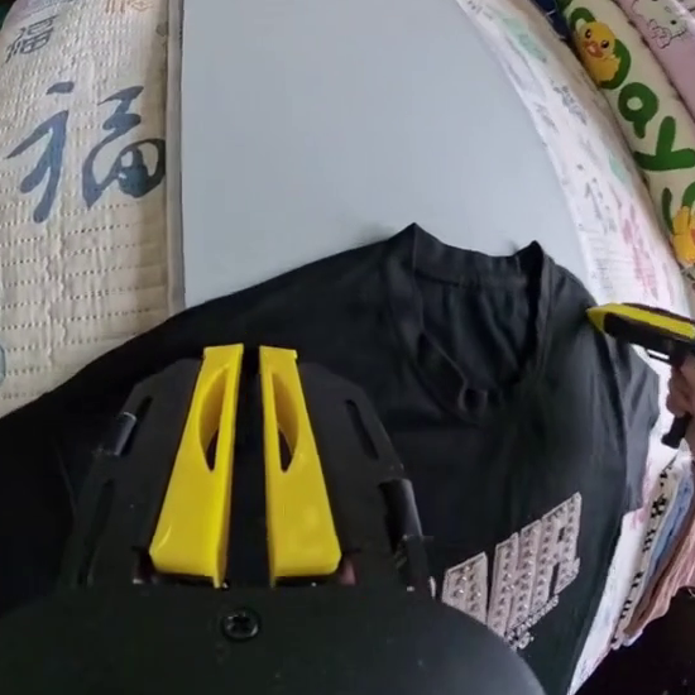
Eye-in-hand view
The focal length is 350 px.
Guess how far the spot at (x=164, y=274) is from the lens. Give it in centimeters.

~19.4 cm.

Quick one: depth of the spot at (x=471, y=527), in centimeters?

~26.0 cm.

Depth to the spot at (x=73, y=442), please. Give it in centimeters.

~14.9 cm.

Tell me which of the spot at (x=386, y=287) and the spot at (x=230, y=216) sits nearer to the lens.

The spot at (x=230, y=216).

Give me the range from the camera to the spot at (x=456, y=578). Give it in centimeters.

~25.0 cm.

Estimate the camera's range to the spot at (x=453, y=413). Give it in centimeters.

~25.6 cm.

